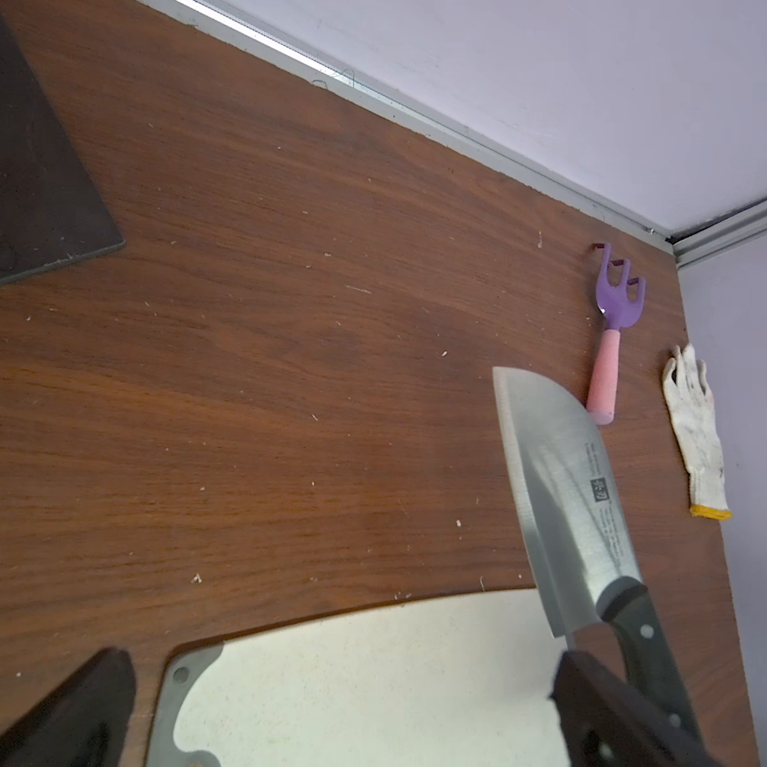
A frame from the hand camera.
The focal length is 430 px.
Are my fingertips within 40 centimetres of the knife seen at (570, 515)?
yes

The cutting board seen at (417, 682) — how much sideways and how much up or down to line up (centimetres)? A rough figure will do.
right 5 centimetres / down 20 centimetres

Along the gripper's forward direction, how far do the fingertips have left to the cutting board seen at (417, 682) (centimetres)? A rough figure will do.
12 centimetres

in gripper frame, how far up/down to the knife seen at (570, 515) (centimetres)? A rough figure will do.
down 8 centimetres

